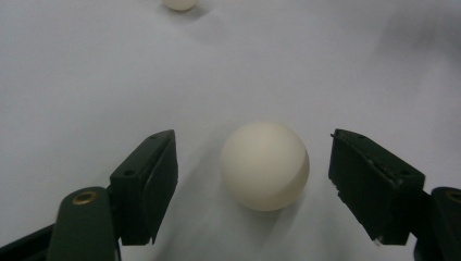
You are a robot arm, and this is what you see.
**Question:** Find the distance between the table tennis ball @ (264, 157) and the camera. Reply in plain English.
**Answer:** By my estimate, the table tennis ball @ (264, 157) is 9.3 centimeters from the camera.

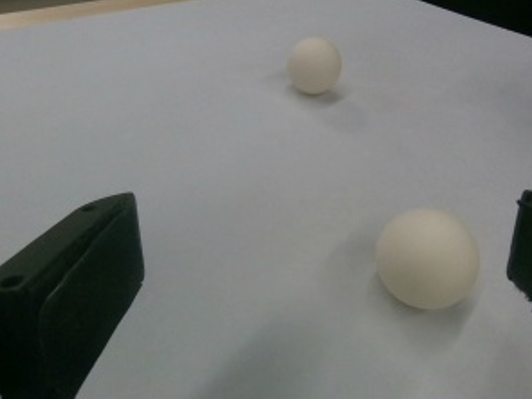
**Question:** Find the distance between the white ping-pong ball @ (426, 250) and the camera. Reply in plain English.
**Answer:** By my estimate, the white ping-pong ball @ (426, 250) is 14.4 centimeters from the camera.

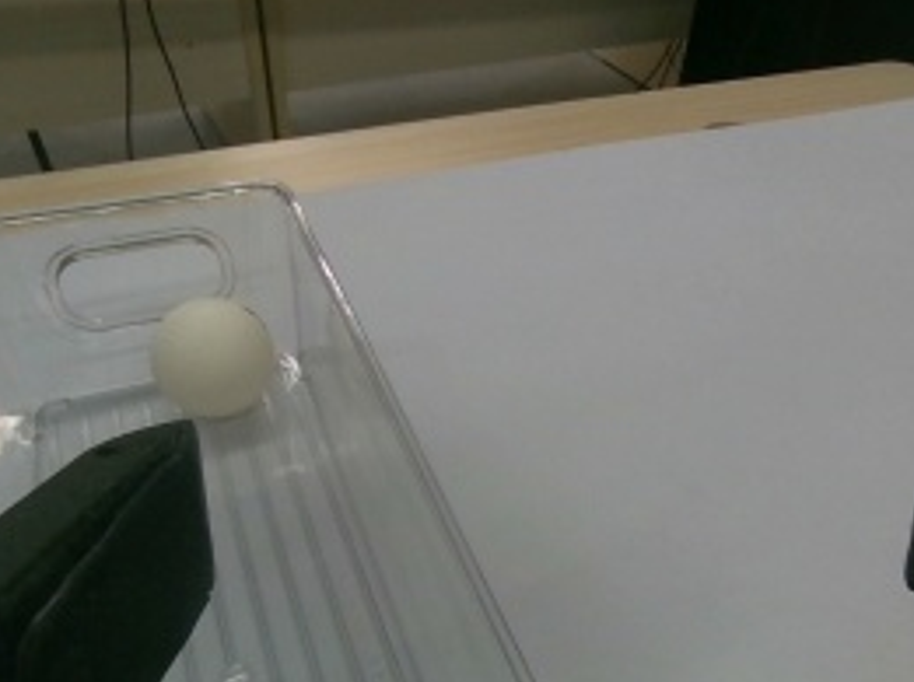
**Question:** Find the distance between the table tennis ball and the camera. Reply in plain English.
**Answer:** By my estimate, the table tennis ball is 24.3 centimeters from the camera.

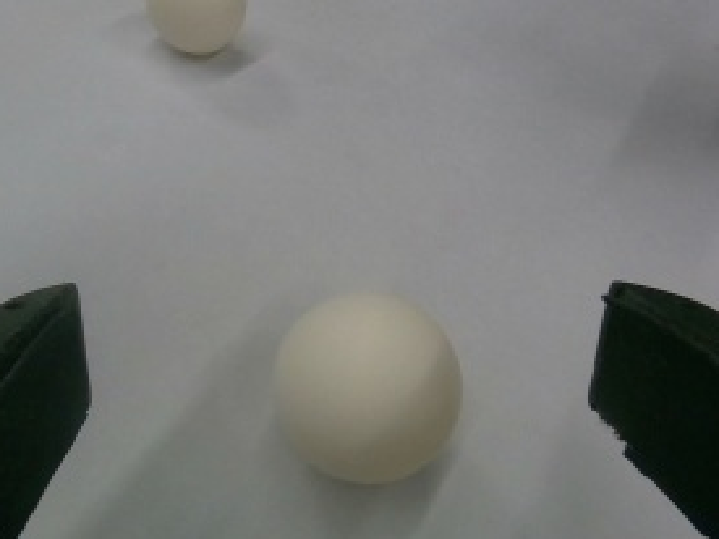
**Question:** Find the distance between the table tennis ball @ (367, 383) and the camera. Reply in plain English.
**Answer:** By my estimate, the table tennis ball @ (367, 383) is 10.7 centimeters from the camera.

